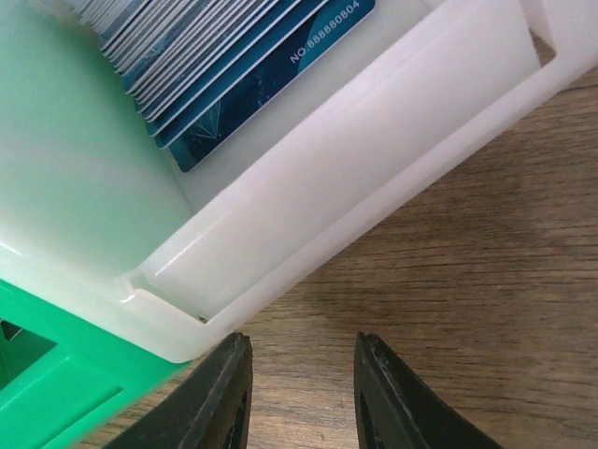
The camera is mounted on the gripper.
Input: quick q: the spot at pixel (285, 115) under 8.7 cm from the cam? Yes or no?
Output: no
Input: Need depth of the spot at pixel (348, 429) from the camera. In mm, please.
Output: about 108 mm
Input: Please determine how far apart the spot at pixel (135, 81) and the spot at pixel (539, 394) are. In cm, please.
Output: about 14.0 cm
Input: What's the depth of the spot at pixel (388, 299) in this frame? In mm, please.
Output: about 107 mm
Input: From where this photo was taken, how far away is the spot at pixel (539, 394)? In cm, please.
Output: about 9.1 cm
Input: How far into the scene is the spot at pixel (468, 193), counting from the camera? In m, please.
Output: about 0.101 m
